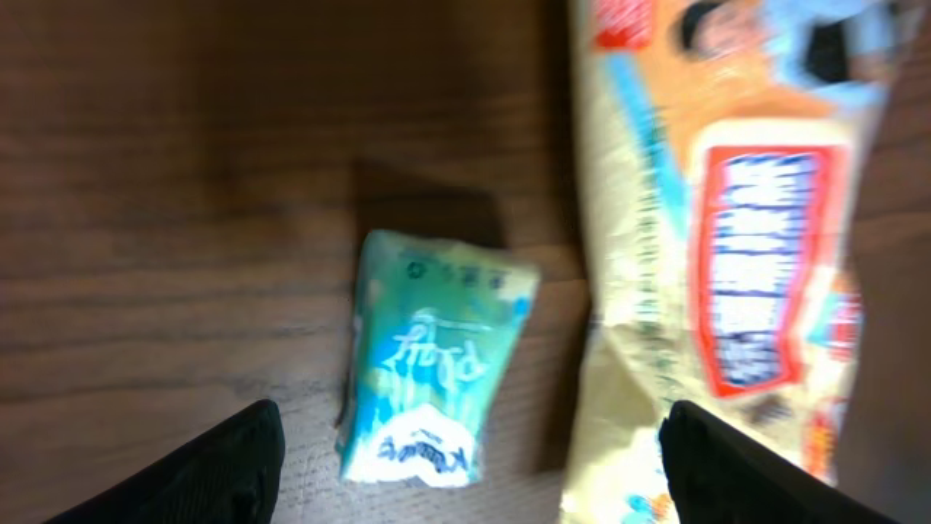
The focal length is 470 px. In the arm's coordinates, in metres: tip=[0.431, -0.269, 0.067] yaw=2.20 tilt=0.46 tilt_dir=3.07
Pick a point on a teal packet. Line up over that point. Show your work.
Teal packet: pixel (444, 290)
Where the gripper would land: (426, 373)
Gap right in the image: about 0.006 m
Gap up in the image: about 0.023 m
Image right, in the arm's axes = (cos(yaw), sin(yaw)) = (cos(2.20), sin(2.20)) = (-0.589, 0.808)
Image up, in the arm's axes = (-sin(yaw), cos(yaw)) = (-0.808, -0.589)
Move = gap right * image right + gap up * image up = 0.006 * (-0.589, 0.808) + 0.023 * (-0.808, -0.589) = (-0.022, -0.009) m
New position = tip + move = (0.431, -0.269) + (-0.022, -0.009) = (0.409, -0.278) m
Distance to move = sqrt((-0.022)^2 + (-0.009)^2) = 0.024 m
Lined up before the move (within 0.02 m)? 0.024 >= 0.02, so no
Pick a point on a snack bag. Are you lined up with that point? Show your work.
Snack bag: pixel (732, 88)
Where the gripper would land: (426, 373)
Gap right in the image: about 0.087 m
Gap up in the image: about 0.080 m
Image right, in the arm's axes = (cos(yaw), sin(yaw)) = (cos(2.20), sin(2.20)) = (-0.589, 0.808)
Image up, in the arm's axes = (-sin(yaw), cos(yaw)) = (-0.808, -0.589)
Move = gap right * image right + gap up * image up = 0.087 * (-0.589, 0.808) + 0.080 * (-0.808, -0.589) = (-0.116, 0.023) m
New position = tip + move = (0.431, -0.269) + (-0.116, 0.023) = (0.315, -0.246) m
Distance to move = sqrt((-0.116)^2 + 0.023^2) = 0.118 m
Lined up (within 0.02 m)? 0.118 >= 0.02, so no
